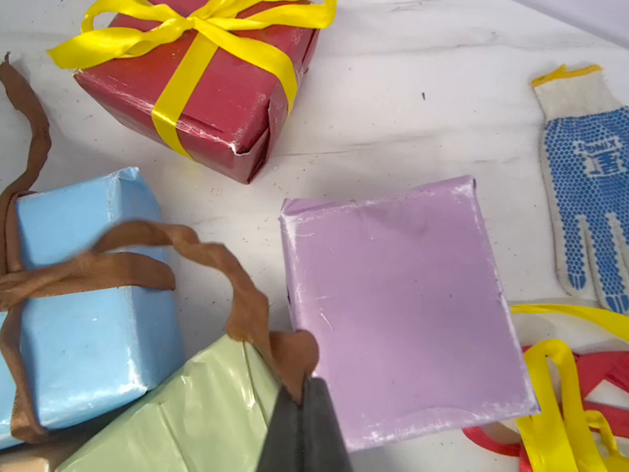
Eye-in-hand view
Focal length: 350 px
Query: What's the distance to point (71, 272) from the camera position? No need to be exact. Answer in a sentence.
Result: The depth is 20 cm.
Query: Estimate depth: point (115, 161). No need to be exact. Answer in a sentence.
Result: The depth is 30 cm.
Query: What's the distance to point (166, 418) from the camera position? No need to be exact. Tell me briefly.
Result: Roughly 21 cm.
